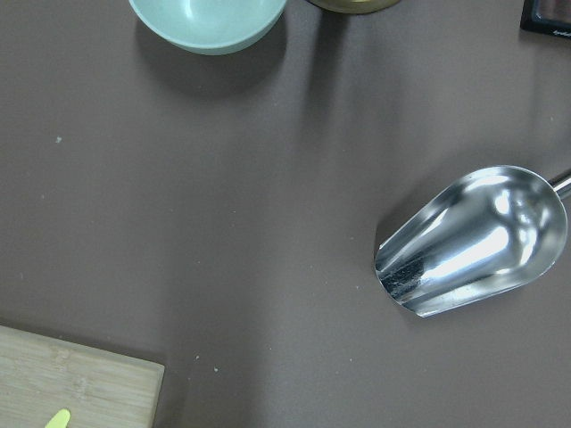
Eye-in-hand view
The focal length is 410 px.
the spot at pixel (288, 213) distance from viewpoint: 0.365 metres
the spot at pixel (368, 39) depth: 0.367 metres
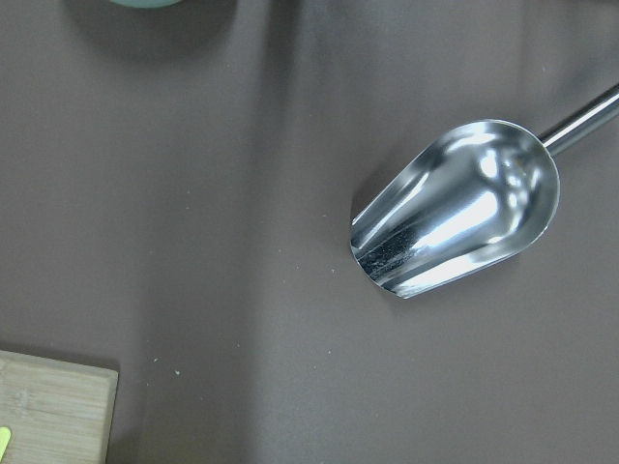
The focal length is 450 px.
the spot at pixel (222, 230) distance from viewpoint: 0.345 metres
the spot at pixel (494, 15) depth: 0.346 metres
